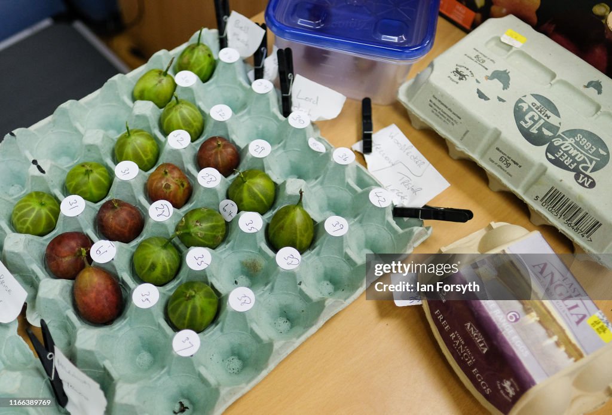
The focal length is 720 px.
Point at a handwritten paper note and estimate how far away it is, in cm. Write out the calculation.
Pixel: (403, 168)
Endpoints: (372, 136), (431, 199)
Size in pixels = sqrt((431 - 372)^2 + (199 - 136)^2) = 86 px
True size ≈ 8.0 cm
Distance = focal length * true size / size in pixels = 720 * 8.0 / 86 = 67.0 cm
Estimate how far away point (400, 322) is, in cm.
59.4
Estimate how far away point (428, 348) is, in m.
0.583
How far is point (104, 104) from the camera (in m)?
0.661
